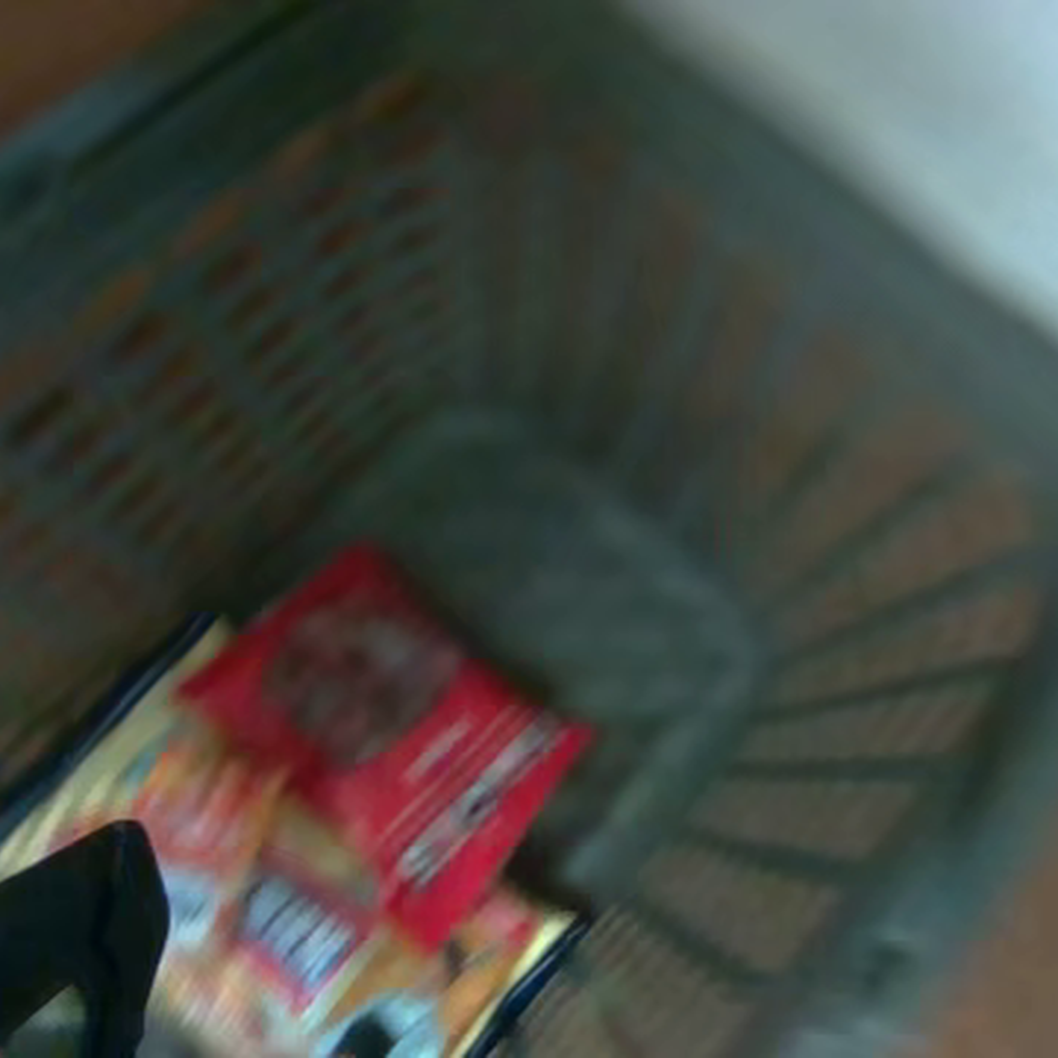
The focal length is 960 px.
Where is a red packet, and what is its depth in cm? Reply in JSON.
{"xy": [348, 692], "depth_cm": 41.9}
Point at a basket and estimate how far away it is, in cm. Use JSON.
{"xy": [398, 283], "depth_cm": 37.5}
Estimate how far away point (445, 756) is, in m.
0.414
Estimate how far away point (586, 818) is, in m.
0.449
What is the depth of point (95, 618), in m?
0.380
